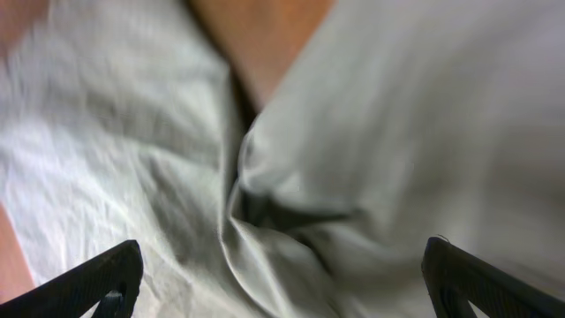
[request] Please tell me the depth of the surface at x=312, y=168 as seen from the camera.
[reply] 6.5 inches
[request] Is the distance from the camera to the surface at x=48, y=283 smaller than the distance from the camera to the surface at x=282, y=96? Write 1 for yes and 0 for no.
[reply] 1
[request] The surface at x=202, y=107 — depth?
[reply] 7.4 inches
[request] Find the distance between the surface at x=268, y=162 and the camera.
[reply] 6.9 inches
